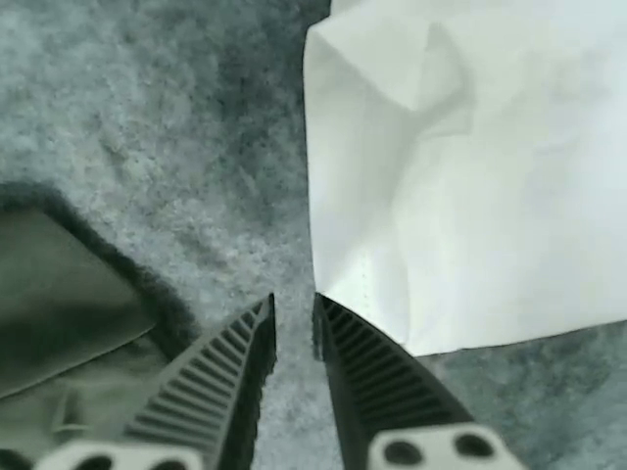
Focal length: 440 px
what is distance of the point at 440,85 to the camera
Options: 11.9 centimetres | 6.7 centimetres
11.9 centimetres
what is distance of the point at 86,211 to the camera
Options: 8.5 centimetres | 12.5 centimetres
12.5 centimetres
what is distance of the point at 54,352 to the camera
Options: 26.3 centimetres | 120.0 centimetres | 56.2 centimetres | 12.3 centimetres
12.3 centimetres
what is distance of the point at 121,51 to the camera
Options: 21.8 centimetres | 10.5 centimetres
10.5 centimetres
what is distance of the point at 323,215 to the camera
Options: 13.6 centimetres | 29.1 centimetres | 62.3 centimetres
13.6 centimetres
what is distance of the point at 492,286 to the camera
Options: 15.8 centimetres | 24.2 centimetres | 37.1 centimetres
15.8 centimetres
